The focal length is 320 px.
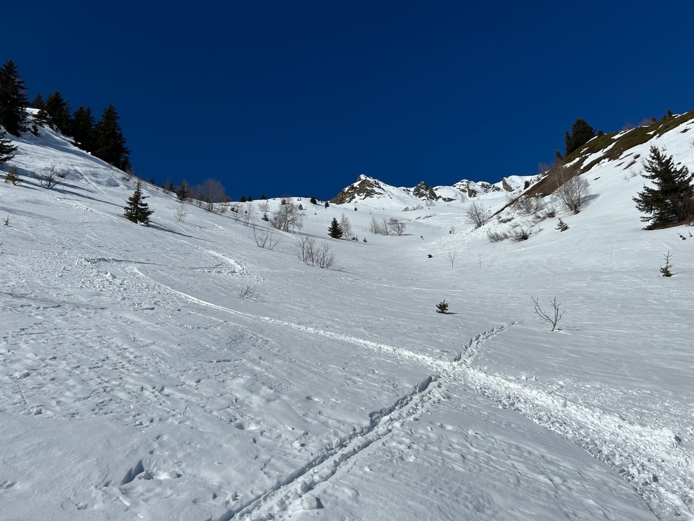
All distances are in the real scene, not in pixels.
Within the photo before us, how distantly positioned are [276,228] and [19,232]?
24.7m

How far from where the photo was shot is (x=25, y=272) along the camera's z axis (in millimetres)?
6121

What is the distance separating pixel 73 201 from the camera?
18109 mm

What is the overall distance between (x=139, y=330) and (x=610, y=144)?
54.7 meters

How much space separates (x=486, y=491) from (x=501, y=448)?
0.66 metres

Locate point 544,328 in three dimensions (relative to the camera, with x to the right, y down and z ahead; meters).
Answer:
(4.50, 1.55, 7.34)

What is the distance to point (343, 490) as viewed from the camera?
1.96m

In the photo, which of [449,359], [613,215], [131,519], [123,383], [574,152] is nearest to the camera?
[131,519]

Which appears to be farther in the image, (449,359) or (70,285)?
(70,285)

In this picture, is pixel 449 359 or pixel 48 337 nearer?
pixel 48 337

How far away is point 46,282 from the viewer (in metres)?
5.76

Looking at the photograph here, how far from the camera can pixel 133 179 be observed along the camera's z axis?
3556cm

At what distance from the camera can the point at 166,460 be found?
6.68 ft

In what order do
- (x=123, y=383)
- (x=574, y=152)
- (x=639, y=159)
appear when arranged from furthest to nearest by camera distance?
(x=574, y=152), (x=639, y=159), (x=123, y=383)

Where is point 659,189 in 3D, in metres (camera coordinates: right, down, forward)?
(16.70, -3.82, 17.25)

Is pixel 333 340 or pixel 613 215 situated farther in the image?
pixel 613 215

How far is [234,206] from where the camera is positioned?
42.2 metres

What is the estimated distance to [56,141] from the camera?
1439 inches

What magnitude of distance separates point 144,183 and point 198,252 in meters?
32.6

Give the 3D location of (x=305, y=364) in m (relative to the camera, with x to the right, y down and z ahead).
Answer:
(-0.52, 1.31, 4.07)

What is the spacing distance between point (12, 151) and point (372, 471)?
117 feet

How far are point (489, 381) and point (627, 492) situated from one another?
1.93 meters

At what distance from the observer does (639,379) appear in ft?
14.0
